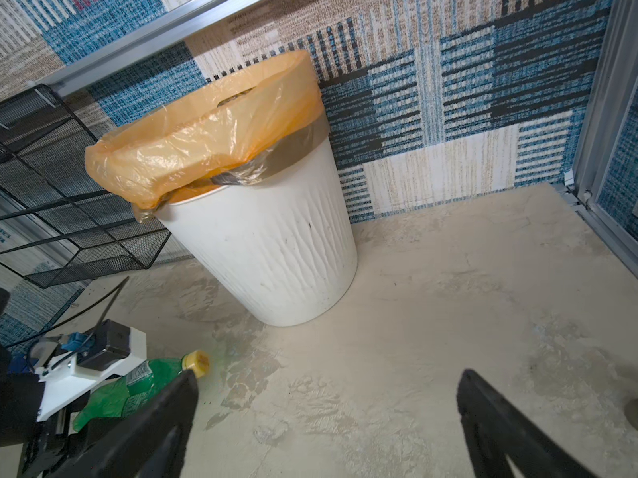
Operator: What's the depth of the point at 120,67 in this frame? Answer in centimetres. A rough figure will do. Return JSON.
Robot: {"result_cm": 41}
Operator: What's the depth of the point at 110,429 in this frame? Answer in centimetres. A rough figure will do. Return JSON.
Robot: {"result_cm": 28}
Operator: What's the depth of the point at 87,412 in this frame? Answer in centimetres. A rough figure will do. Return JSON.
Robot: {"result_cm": 33}
